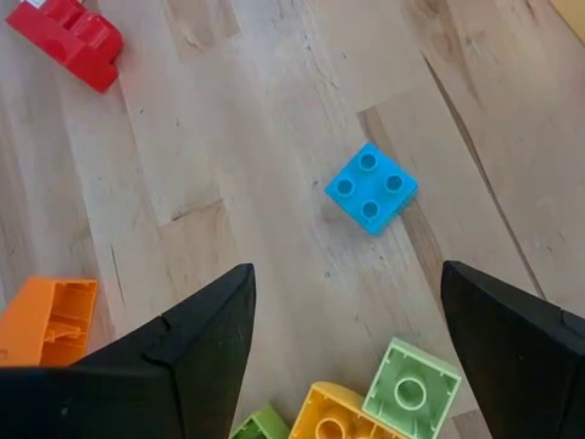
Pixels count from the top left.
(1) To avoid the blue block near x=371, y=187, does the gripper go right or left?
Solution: left
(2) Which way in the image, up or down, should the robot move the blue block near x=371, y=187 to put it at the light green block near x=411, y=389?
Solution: down
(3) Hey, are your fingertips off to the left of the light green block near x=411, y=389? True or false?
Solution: true
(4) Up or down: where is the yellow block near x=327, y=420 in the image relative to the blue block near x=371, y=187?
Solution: down
